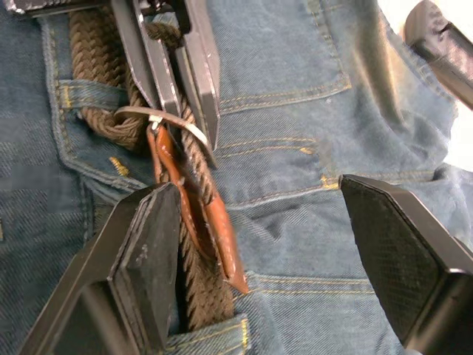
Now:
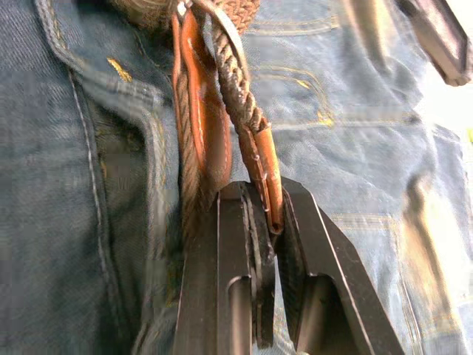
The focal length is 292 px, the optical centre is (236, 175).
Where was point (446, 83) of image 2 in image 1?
out of view
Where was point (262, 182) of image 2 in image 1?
moved
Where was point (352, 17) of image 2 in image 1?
[365, 77]
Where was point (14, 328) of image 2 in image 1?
out of view
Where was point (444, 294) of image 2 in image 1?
out of view
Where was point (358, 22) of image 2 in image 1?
[371, 81]
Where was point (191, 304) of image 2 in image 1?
on the gripper
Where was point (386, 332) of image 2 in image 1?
on the gripper
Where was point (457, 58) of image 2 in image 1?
out of view
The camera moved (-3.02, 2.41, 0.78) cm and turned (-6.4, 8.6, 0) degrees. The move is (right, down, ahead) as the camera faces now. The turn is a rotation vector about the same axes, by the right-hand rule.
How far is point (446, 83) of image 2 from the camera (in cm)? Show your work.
In image 1: out of view, so can't triangulate
Depth by eye ≈ 47.1 cm
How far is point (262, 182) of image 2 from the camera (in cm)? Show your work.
In image 1: it moved, so can't triangulate
Depth by eye ≈ 7.7 cm
